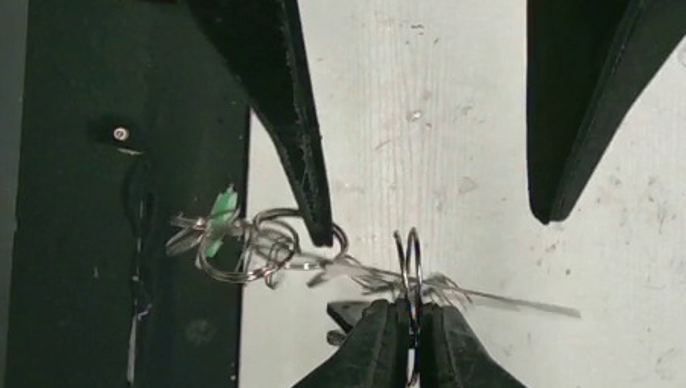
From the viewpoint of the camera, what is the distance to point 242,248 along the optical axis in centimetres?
42.8

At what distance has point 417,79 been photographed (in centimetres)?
45.6

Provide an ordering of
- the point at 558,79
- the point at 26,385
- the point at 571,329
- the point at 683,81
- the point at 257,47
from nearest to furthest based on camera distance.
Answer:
the point at 257,47
the point at 558,79
the point at 26,385
the point at 571,329
the point at 683,81

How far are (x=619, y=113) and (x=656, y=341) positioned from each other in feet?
1.268

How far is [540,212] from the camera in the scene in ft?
0.534

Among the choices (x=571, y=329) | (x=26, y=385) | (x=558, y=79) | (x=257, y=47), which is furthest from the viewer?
(x=571, y=329)

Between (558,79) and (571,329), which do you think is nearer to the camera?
(558,79)

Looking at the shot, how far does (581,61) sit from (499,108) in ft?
1.114

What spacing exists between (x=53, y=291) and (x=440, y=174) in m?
0.252

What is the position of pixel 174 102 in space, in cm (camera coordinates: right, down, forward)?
(-10.4, -5.6, 43.4)

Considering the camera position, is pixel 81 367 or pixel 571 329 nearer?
pixel 81 367

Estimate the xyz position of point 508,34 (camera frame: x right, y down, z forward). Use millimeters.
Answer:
(119, -114, 468)

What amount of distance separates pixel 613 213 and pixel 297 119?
1.300 feet

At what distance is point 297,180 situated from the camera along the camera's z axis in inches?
5.34

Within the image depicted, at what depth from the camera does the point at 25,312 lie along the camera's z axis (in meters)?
0.411

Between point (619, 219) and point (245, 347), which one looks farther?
point (619, 219)

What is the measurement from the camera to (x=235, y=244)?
42.7 cm

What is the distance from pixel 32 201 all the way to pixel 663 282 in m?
0.426

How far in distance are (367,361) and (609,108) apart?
0.230ft

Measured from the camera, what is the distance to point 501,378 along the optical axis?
0.304 feet

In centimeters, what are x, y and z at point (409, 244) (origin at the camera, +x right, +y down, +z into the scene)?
(4.5, 3.3, 43.5)

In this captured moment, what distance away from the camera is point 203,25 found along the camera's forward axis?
103 millimetres

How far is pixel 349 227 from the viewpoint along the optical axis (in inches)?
17.30
